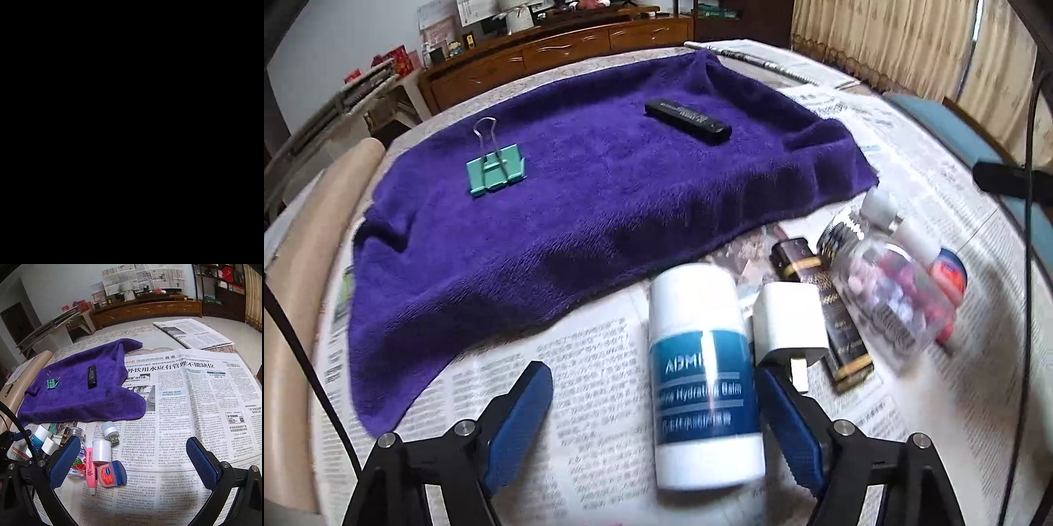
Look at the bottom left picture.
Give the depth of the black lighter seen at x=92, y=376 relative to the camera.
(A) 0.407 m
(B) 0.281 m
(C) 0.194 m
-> B
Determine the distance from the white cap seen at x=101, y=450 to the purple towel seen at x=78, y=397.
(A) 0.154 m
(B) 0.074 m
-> A
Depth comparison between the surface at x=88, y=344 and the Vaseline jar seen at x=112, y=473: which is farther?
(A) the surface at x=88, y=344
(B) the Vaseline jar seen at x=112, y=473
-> A
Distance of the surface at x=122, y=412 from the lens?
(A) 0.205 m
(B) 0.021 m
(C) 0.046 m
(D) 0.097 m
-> A
